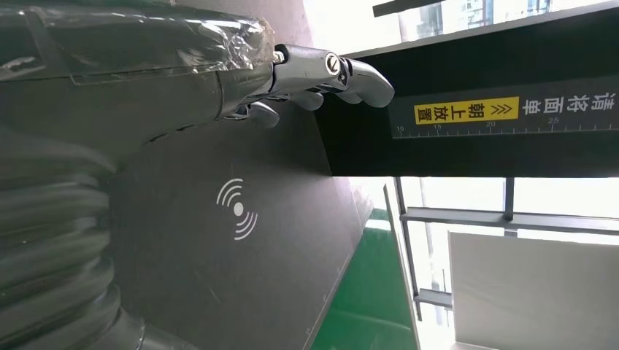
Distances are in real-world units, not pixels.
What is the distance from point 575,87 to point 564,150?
58mm

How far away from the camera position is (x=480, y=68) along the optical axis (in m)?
0.275

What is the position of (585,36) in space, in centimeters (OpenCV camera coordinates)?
(20.8, -10.7, 23.4)

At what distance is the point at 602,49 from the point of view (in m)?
0.233

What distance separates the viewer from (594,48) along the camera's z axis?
0.235m

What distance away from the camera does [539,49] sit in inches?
9.81

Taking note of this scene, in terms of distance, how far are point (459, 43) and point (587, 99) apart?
4.37 inches

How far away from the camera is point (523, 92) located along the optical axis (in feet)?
0.883

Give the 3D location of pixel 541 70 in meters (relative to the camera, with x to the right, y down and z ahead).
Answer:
(0.192, -0.089, 0.255)

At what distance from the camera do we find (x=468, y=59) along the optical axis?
275 mm

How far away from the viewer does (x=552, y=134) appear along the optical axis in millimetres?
276

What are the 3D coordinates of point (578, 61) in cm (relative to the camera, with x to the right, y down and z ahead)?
(21.1, -9.1, 24.2)

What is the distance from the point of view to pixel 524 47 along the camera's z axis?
25.3 cm

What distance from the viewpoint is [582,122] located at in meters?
0.261
